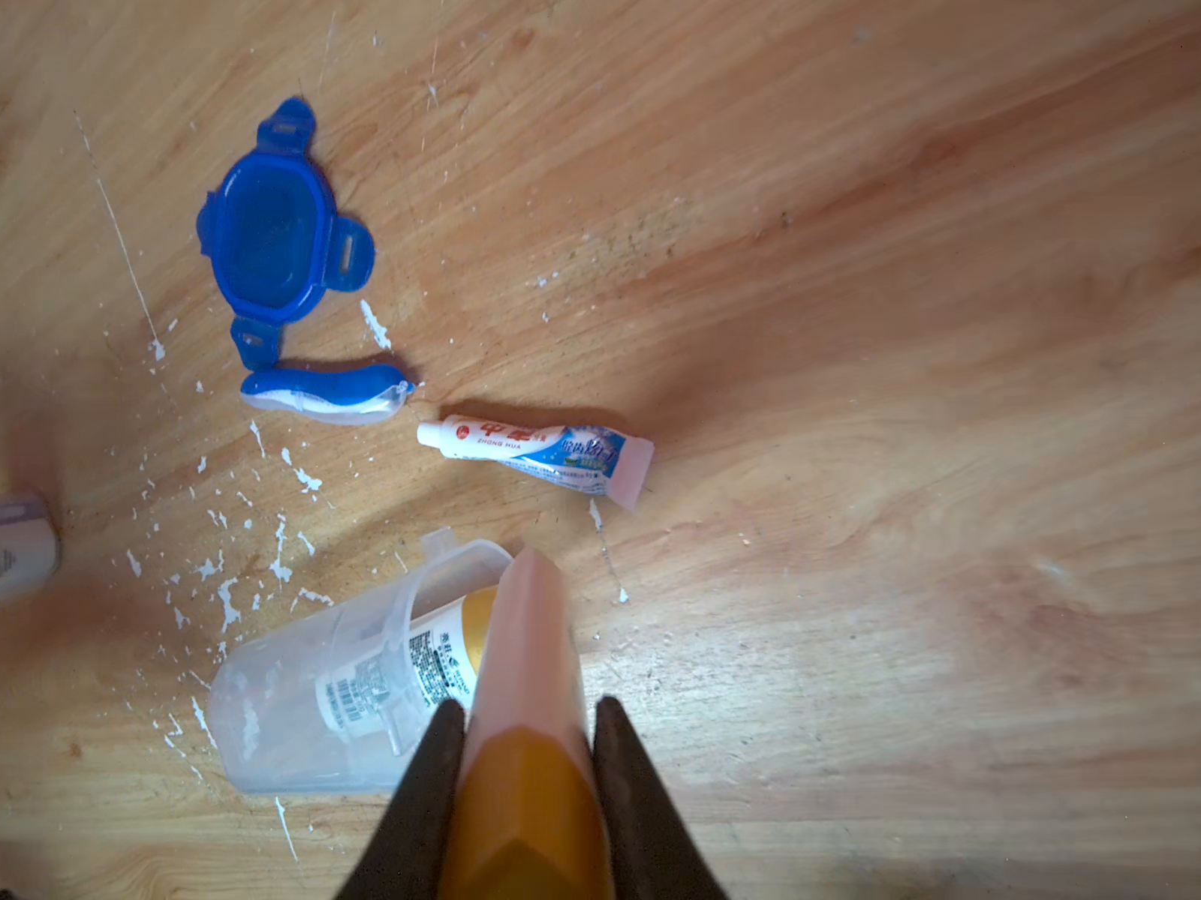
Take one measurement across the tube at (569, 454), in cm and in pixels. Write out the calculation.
True span ~ 8.8 cm
Edges: (444, 419), (644, 476)
Apparent span = sqrt((644 - 444)**2 + (476 - 419)**2) = 208 px
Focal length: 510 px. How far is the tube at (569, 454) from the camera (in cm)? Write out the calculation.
Distance = focal length * true span / apparent span = 510 * 8.8 / 208 = 21.6 cm
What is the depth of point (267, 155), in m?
0.263
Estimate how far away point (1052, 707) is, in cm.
15.7
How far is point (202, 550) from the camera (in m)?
0.318
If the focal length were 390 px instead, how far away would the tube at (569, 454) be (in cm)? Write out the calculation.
Distance = focal length * true span / apparent span = 390 * 8.8 / 208 = 16.5 cm
